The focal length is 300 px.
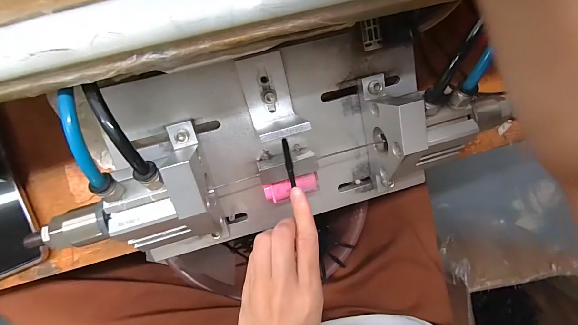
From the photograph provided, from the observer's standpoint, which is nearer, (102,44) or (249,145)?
(102,44)

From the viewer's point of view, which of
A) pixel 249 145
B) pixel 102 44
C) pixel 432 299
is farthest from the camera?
pixel 432 299

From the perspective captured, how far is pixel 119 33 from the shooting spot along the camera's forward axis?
150mm

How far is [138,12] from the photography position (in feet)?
0.491

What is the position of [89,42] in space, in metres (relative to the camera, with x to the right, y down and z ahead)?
(-0.100, -0.060, 0.149)

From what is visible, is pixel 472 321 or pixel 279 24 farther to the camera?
pixel 472 321

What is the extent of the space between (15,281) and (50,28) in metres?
0.268

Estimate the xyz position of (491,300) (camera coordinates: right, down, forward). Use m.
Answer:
(0.519, 0.355, 0.761)

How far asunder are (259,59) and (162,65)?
8.9 cm

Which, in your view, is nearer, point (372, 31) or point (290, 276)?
point (290, 276)

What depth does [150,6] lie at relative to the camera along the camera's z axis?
15.0cm

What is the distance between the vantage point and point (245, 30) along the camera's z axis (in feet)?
0.545

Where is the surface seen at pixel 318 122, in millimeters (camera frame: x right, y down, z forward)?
(27, -36, 270)

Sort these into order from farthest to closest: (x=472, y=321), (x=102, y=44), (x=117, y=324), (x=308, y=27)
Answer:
(x=472, y=321)
(x=117, y=324)
(x=308, y=27)
(x=102, y=44)

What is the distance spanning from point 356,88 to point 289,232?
141mm

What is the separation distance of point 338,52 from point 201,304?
1.234ft

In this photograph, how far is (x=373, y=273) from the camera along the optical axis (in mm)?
445

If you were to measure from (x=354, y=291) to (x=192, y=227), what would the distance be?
31.3cm

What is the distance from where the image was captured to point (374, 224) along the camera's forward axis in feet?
1.551

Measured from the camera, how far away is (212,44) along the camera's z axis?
166 mm

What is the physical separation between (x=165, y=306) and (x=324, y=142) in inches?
12.41

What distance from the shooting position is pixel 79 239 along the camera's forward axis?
0.215m

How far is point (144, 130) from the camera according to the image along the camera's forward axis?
0.243 metres
